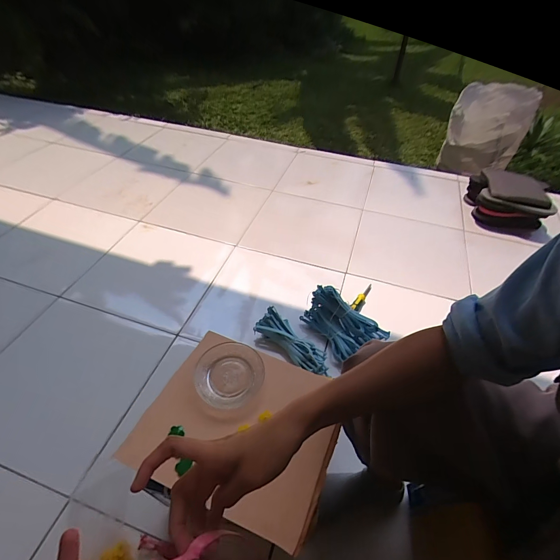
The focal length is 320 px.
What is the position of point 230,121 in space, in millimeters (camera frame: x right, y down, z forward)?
(-342, -1092, 2197)

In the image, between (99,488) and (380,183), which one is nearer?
(99,488)

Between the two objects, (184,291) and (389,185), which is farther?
(389,185)

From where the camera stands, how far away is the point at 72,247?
3.563ft

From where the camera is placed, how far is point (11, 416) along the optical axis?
0.714 meters

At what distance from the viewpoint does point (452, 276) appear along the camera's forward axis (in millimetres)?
1248

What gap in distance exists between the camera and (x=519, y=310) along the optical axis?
10.44 inches

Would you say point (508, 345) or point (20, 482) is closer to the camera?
point (508, 345)

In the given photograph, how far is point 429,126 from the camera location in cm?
208.9

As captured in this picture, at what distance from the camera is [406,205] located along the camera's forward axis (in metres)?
1.244

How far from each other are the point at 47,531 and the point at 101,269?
0.636 m

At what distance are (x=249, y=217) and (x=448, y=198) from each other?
81.8 centimetres

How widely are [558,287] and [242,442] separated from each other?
0.273 meters

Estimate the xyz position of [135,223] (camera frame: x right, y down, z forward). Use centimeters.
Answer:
(-51.1, -19.8, 112.8)

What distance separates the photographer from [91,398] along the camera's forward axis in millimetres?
793

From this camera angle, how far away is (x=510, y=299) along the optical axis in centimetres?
27.8

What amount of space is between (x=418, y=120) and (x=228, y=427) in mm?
2305

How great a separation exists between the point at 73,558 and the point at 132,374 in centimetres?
66.9

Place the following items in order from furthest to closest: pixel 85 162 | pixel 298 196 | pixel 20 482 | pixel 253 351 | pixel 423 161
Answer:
pixel 423 161 → pixel 85 162 → pixel 298 196 → pixel 20 482 → pixel 253 351

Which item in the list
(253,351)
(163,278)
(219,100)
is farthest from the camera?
(219,100)

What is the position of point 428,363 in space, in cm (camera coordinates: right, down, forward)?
(15.1, 8.6, 32.5)

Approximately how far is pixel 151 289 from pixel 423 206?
3.431 ft

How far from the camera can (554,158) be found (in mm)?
1714
